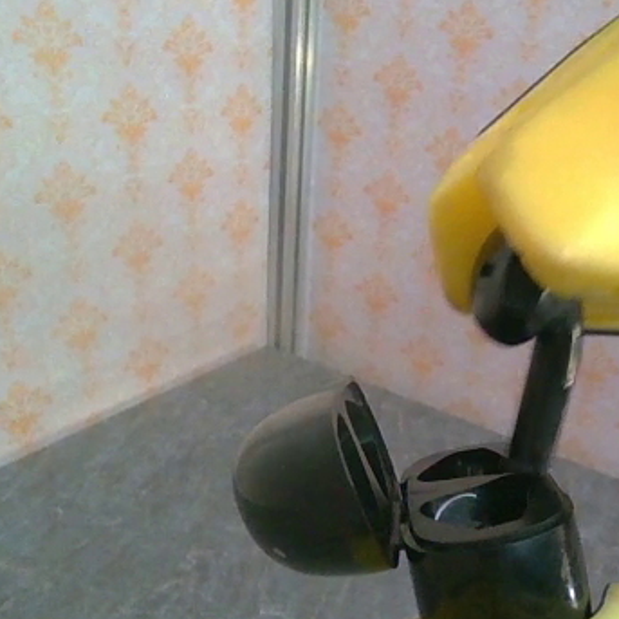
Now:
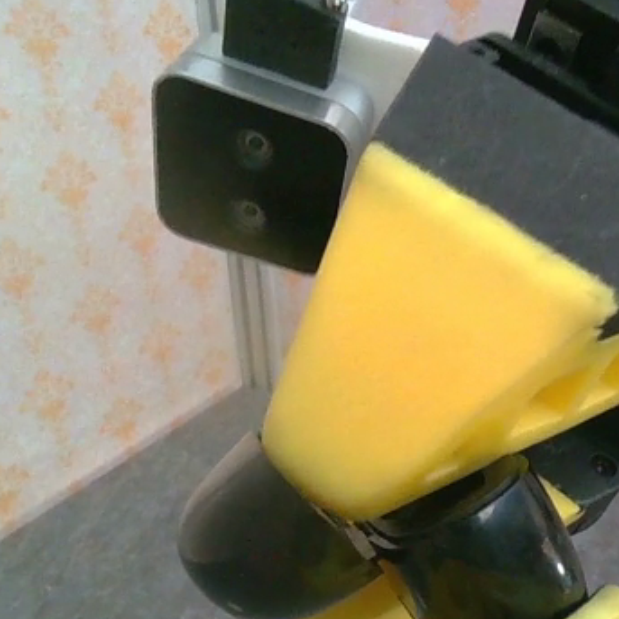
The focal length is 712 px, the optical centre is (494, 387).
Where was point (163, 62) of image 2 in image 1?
[235, 13]
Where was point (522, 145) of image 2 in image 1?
moved
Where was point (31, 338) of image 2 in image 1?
[73, 265]
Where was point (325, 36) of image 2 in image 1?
moved
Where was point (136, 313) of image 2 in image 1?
[175, 256]
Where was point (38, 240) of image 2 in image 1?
[93, 170]
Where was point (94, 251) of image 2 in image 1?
[144, 189]
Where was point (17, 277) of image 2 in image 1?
[67, 202]
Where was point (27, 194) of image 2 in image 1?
[89, 122]
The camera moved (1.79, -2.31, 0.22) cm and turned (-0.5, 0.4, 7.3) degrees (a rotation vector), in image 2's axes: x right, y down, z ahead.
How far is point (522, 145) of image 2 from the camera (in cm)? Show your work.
In image 1: it moved, so can't triangulate
Depth ~ 8.8 cm
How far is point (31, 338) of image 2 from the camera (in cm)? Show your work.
In image 1: (73, 265)
Lens distortion: small
Without the rotation = (73, 265) rotated by (0.5, -0.4, -7.3) degrees = (53, 313)
Shift in y = 313 - 338 = -25 px
Pixels from centre = 313 - 387 = -74 px
Depth = (focal length * move down - pixels from centre * move ahead) / shift = (712 * (-2.31) - (-74) * 0.22) / (-25) = (-1644.72 - (-16.28)) / (-25) = -1628.44 / (-25) = 65.1 cm
